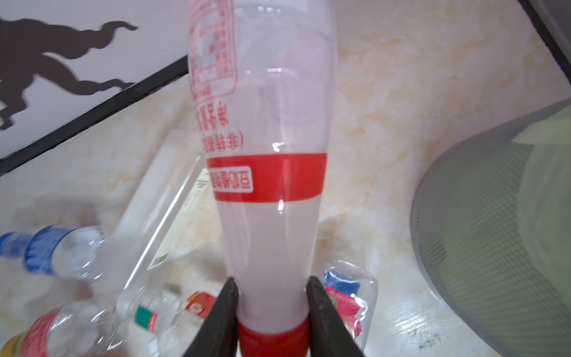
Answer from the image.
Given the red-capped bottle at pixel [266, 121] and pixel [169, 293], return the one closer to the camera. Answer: Closer: the red-capped bottle at pixel [266, 121]
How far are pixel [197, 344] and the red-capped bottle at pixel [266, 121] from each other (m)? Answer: My estimate is 0.064 meters.
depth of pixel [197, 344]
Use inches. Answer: The depth is 2.4 inches.
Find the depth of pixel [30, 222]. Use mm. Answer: 290 millimeters or so.
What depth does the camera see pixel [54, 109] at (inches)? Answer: Pixel [54, 109] sits about 11.3 inches away.
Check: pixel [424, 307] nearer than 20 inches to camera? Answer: Yes.
